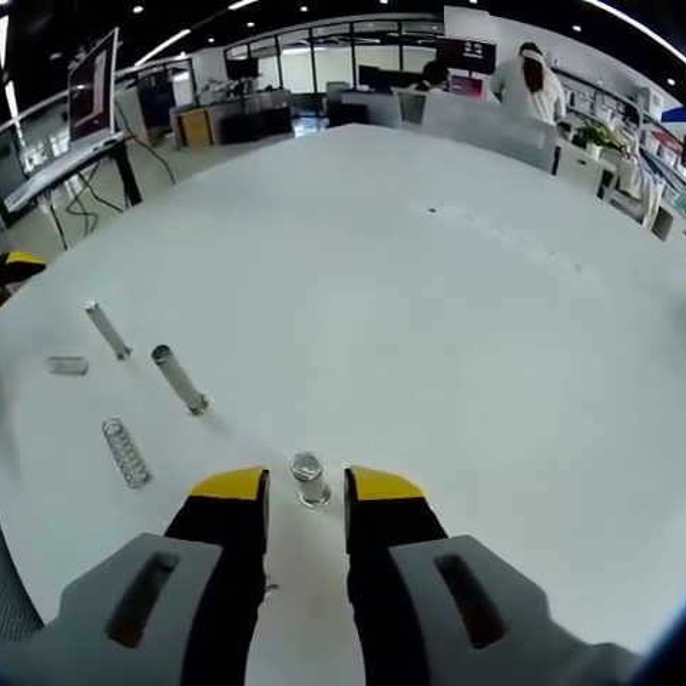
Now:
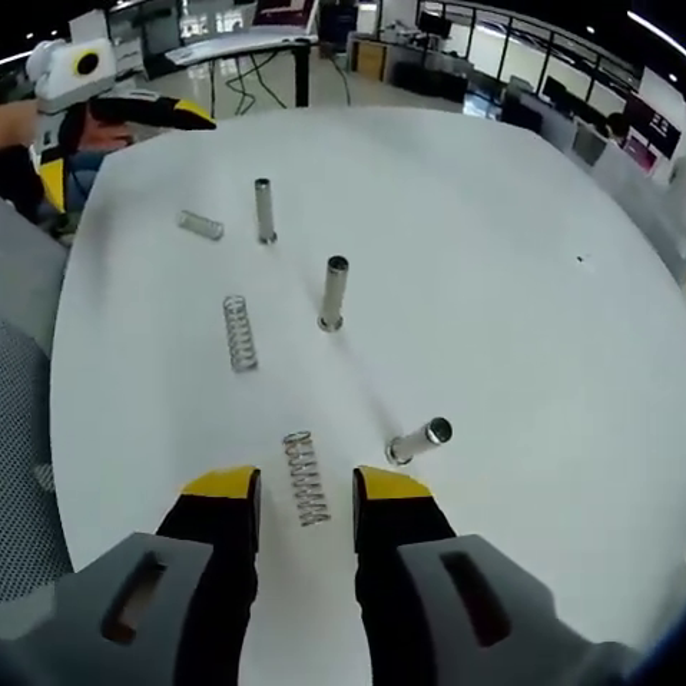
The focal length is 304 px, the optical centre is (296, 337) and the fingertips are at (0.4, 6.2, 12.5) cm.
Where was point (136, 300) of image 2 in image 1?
[41, 457]
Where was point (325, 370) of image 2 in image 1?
[209, 453]
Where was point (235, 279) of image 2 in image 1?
[108, 403]
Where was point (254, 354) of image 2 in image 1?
[143, 466]
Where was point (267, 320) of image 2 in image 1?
[144, 430]
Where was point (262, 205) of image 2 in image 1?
[104, 326]
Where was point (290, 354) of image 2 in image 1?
[174, 453]
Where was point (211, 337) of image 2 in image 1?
[105, 467]
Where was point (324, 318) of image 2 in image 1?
[191, 406]
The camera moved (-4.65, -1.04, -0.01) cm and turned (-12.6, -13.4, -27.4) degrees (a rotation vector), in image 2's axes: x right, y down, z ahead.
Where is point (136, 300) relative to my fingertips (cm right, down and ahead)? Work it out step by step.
In image 1: (41, 457)
Lens distortion: too large to triangulate
Depth: about 21.6 cm
Right of the camera: about -12.7 cm
Down from the camera: about -3.0 cm
From the fingertips = (right, down, depth) - fingertips = (-12.7, -3.0, 21.6) - (0.4, 6.2, 12.5) = (-13.1, -9.2, 9.1) cm
Between the fingers? no
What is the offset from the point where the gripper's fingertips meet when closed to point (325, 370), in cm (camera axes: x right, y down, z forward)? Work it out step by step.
In image 1: (209, 453)
Lens distortion: too large to triangulate
Depth: about 18.5 cm
Right of the camera = (x - centre x) * depth / focal length = (325 - 296) * 18.5 / 304 = 1.8 cm
Down from the camera = (y - centre y) * depth / focal length = (370 - 337) * 18.5 / 304 = 2.0 cm
From the fingertips = (right, down, depth) - fingertips = (1.8, 2.0, 18.5) - (0.4, 6.2, 12.5) = (1.4, -4.2, 6.0) cm
Between the fingers? no
